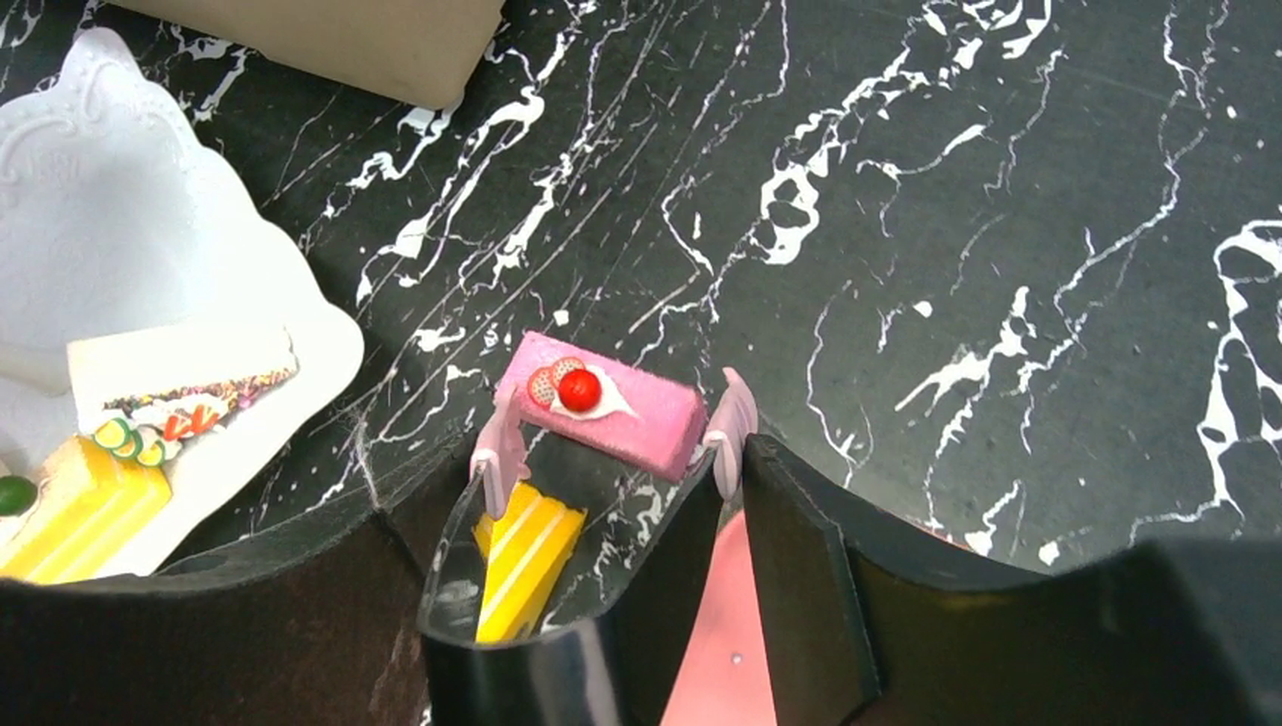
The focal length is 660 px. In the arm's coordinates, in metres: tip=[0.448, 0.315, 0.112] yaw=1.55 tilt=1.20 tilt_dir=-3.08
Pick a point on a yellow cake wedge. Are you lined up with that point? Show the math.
Yellow cake wedge: at (535, 530)
Spot straight below the gripper: (668, 498)
Gap right in the picture ≈ -0.045 m
Gap up in the picture ≈ -0.011 m
Picture right, in the arm's axes = (cos(yaw), sin(yaw)) = (cos(1.55), sin(1.55)) = (0.021, 1.000)
Picture up, in the arm's axes = (-sin(yaw), cos(yaw)) = (-1.000, 0.021)
Move = gap right * picture right + gap up * picture up = -0.045 * (0.021, 1.000) + (-0.011) * (-1.000, 0.021) = (0.010, -0.045) m
Target = tip + move = (0.448, 0.315) + (0.010, -0.045) = (0.458, 0.270) m
Distance to move = sqrt(0.010^2 + (-0.045)^2) = 0.046 m
Lined up (within 0.02 m)? 0.046 >= 0.02, so no
